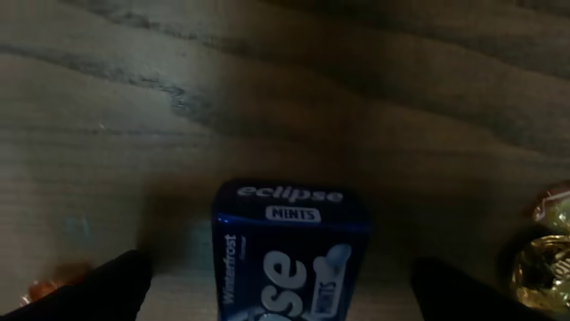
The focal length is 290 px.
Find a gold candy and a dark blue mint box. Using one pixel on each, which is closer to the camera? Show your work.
Gold candy: at (541, 262), depth ~ 9.1 cm
Dark blue mint box: at (289, 259), depth ~ 7.0 cm
Compare the depths: 7.0 < 9.1
Closer: dark blue mint box
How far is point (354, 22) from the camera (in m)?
0.07
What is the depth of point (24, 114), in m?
0.08
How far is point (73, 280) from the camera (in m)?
0.10
